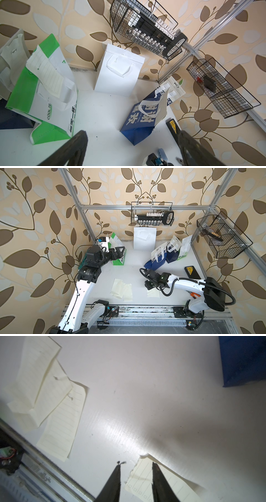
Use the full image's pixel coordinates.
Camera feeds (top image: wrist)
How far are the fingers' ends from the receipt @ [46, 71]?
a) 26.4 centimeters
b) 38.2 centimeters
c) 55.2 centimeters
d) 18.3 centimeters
a) 26.4 centimeters
